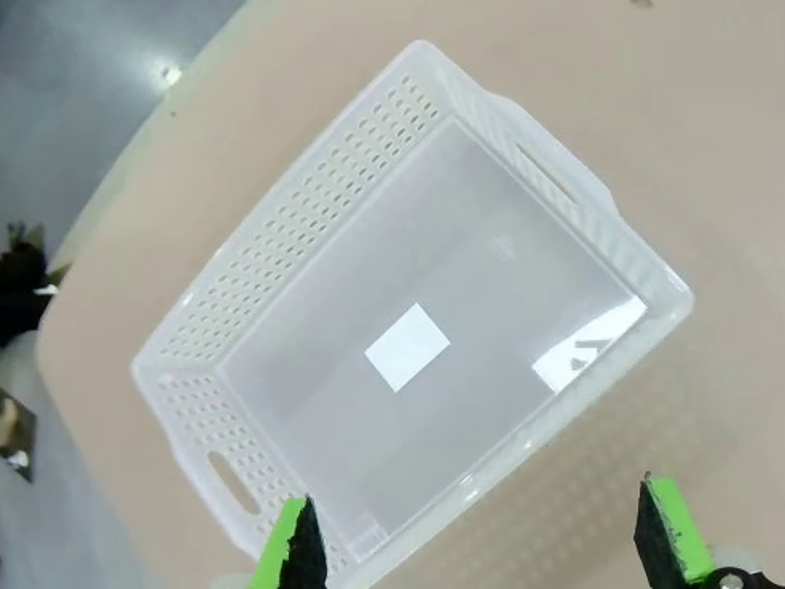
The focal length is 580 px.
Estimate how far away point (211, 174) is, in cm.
44.5
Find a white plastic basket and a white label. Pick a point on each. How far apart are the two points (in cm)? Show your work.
White plastic basket: at (429, 296), depth ≈ 39.2 cm
White label: at (407, 347), depth ≈ 39.4 cm
Difference in the image plane ≈ 3.8 cm
Depth difference = 39.4 - 39.2 = 0.2 cm
Distance = sqrt(difference in the image plane^2 + depth difference^2) = sqrt(3.8^2 + 0.2^2) = 3.8 cm
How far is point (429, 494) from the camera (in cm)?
38.8
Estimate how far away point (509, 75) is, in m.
0.386
